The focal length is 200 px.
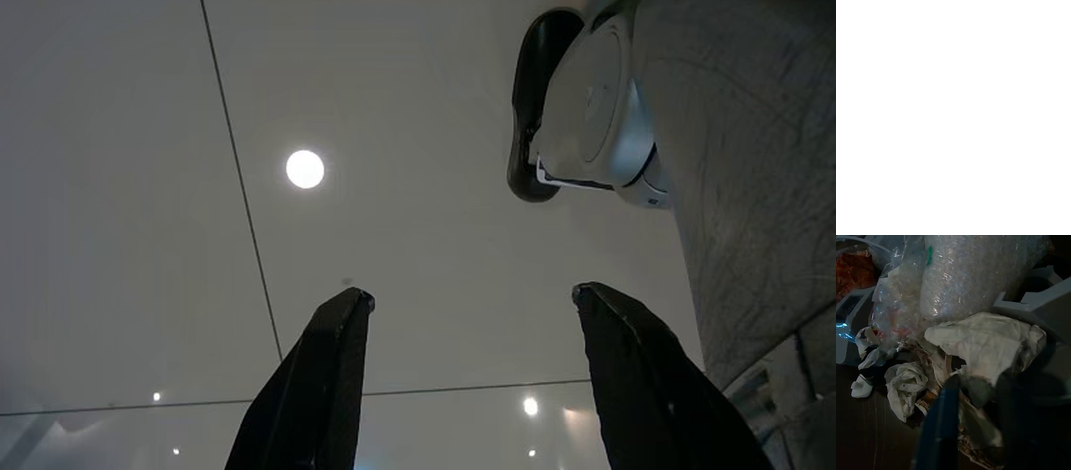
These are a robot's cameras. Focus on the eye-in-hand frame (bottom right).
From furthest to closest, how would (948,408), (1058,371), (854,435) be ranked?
(854,435)
(1058,371)
(948,408)

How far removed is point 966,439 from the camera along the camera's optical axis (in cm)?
10.6

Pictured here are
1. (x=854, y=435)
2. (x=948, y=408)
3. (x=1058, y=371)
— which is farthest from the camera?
(x=854, y=435)

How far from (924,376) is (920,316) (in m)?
0.047

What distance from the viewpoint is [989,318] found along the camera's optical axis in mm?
115

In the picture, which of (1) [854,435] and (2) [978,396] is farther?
(1) [854,435]

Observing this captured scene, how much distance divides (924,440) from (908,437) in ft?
0.309

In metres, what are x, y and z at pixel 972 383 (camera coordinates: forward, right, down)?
(0.107, 0.010, 0.017)

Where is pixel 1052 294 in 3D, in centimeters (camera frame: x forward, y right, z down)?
(9.3, 4.8, -2.8)

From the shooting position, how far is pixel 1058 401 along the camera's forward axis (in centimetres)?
11.8

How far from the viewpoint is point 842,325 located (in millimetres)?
191

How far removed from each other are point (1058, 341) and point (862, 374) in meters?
0.158

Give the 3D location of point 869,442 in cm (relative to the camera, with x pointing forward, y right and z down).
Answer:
(16.0, -6.7, 7.1)

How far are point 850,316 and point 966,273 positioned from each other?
0.414ft

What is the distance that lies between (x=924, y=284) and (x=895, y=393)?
0.084 meters

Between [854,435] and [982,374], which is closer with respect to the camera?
[982,374]

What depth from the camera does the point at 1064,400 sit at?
0.382 feet

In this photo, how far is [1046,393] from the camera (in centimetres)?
12.1

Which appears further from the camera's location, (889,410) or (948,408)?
(889,410)

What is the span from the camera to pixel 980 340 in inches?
4.26

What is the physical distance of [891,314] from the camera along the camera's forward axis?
0.168 meters

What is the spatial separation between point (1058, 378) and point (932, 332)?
8.4 centimetres

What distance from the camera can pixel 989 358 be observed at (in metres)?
0.103
